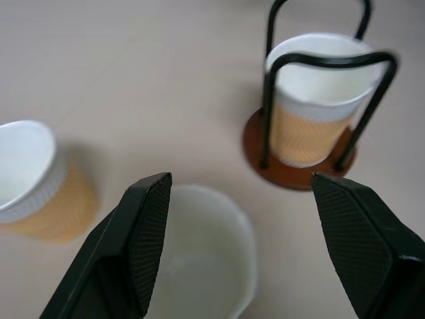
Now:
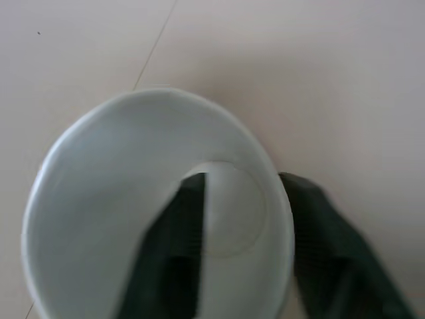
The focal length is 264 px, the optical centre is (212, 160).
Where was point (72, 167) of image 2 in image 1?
out of view
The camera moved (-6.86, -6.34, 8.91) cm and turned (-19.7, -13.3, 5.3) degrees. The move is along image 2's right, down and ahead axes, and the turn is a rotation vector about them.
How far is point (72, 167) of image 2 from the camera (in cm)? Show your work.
Same point in image 1: out of view, so can't triangulate
Depth by eye ≈ 9.3 cm
